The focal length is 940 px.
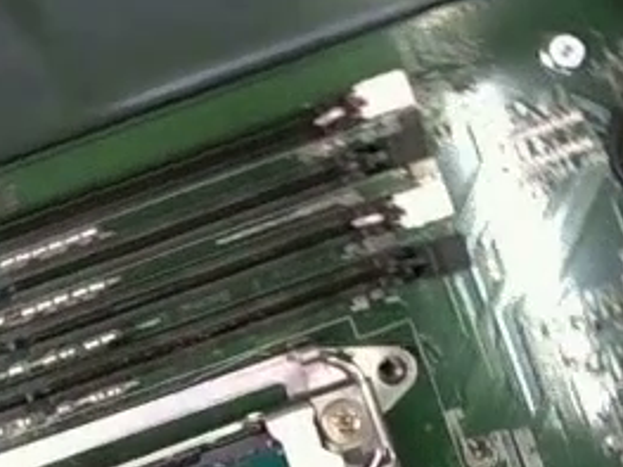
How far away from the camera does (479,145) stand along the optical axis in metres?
0.19

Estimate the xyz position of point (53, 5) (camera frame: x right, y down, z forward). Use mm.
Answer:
(-27, -24, 97)

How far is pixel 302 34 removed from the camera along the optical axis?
0.583ft

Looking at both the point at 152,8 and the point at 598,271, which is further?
the point at 598,271

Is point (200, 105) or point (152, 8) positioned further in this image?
point (200, 105)

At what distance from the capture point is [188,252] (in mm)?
180

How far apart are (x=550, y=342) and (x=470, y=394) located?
19mm

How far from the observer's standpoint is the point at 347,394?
0.594 ft

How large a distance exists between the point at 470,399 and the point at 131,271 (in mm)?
70

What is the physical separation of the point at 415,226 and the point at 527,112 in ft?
0.12

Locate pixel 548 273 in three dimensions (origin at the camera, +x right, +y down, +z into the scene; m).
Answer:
(0.045, 0.008, 0.193)

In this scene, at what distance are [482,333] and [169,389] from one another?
6.1cm

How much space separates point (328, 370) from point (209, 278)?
0.094ft

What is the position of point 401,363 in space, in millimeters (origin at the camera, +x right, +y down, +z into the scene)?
(17, 25, 189)

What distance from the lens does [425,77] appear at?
0.19 metres

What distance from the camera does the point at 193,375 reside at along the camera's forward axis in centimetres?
18.0

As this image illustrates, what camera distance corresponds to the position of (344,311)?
18.6cm

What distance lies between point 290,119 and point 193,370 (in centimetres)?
5.2

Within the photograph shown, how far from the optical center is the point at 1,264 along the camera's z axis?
17.4cm

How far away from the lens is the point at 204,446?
0.18 m
